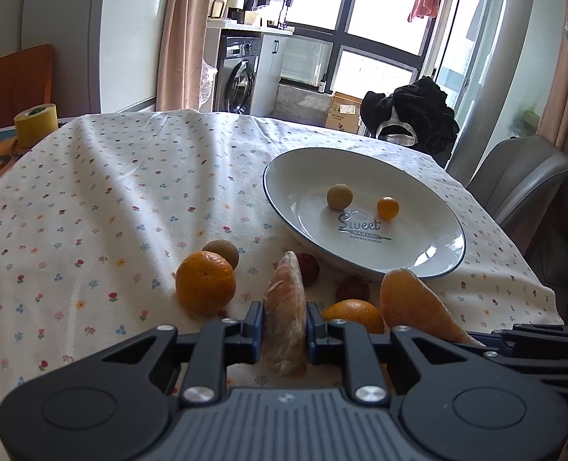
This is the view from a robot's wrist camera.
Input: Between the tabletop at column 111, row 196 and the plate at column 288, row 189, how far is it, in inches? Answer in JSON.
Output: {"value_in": 7}
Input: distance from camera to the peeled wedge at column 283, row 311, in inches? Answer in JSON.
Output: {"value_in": 5}
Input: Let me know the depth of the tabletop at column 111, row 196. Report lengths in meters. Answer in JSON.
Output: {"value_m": 0.24}
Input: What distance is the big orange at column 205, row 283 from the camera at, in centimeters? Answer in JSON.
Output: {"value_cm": 16}
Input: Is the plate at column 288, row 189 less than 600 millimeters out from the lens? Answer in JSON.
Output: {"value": true}
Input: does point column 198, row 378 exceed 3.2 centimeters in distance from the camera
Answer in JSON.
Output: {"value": true}
